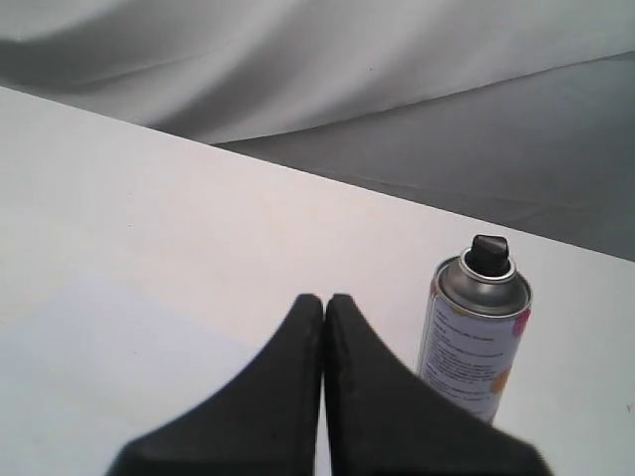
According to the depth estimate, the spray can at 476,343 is 0.291 metres from the camera.
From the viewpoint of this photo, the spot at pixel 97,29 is 0.960 metres away.
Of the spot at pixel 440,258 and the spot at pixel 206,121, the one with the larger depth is the spot at pixel 206,121.
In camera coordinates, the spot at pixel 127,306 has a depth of 0.470 metres.
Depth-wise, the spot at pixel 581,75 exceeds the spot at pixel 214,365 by 0.310 metres.
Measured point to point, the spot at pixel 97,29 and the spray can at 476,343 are 0.973 metres apart.
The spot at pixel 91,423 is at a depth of 0.371 metres.
